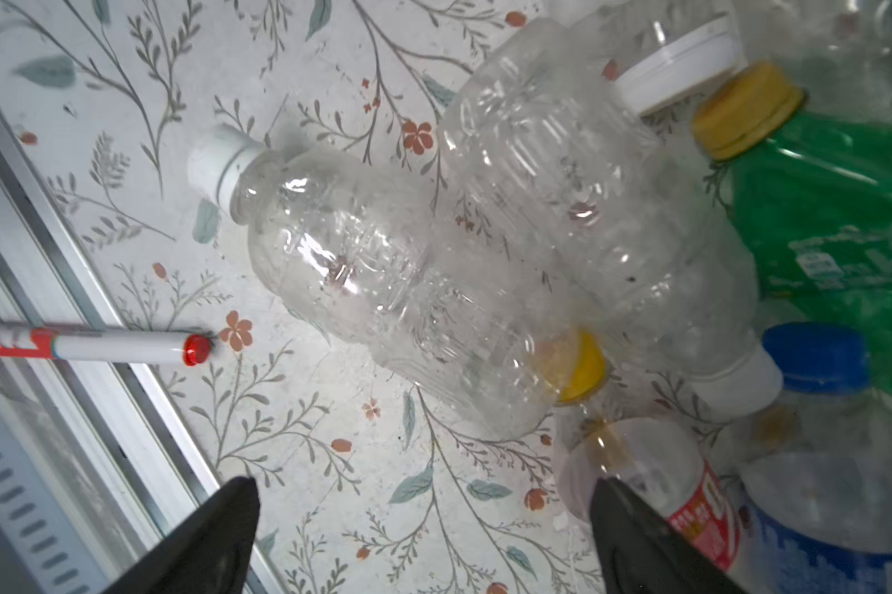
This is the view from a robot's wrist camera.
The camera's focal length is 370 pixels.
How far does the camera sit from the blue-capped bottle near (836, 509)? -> Around 0.144 m
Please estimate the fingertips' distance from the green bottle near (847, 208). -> Around 0.171 m
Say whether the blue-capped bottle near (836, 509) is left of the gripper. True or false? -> False
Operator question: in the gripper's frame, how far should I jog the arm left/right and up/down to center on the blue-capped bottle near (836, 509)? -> 0.160 m right and 0.049 m down
